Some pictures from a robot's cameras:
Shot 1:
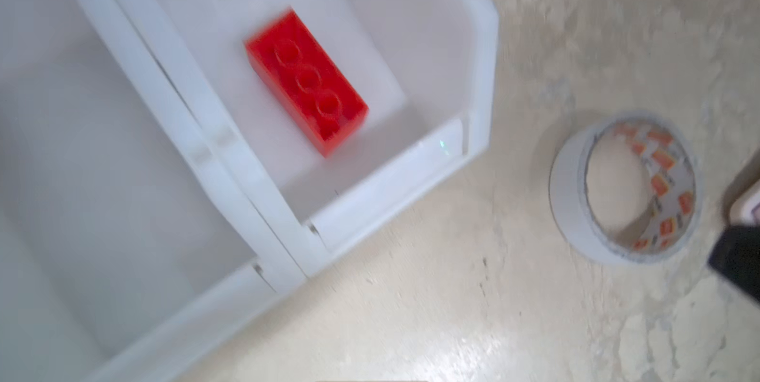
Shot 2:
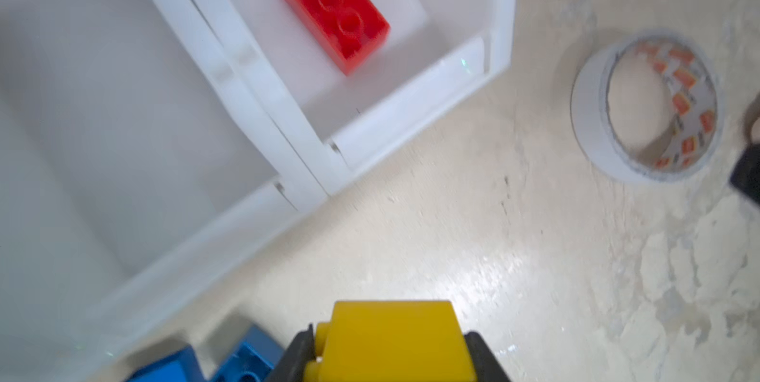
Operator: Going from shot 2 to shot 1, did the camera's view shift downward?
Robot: no
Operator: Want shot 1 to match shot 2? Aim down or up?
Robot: down
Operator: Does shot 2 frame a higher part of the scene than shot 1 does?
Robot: no
